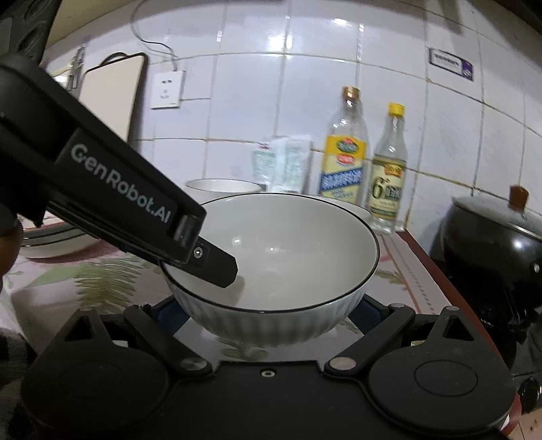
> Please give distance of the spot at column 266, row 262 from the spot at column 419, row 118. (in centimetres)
46.1
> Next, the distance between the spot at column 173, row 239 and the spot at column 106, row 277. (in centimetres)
19.0
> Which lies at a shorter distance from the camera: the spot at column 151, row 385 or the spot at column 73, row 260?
spot at column 151, row 385
